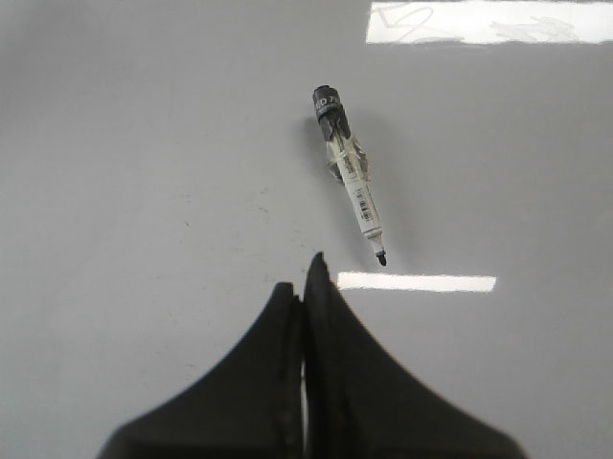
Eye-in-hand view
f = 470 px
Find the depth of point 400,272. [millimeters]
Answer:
342mm
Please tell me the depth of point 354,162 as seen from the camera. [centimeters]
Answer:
33.6cm
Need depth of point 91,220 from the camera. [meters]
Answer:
0.347m
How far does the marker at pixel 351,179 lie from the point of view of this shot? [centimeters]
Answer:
33.4cm
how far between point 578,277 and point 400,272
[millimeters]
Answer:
129mm
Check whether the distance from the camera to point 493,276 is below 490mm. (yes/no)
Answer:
yes
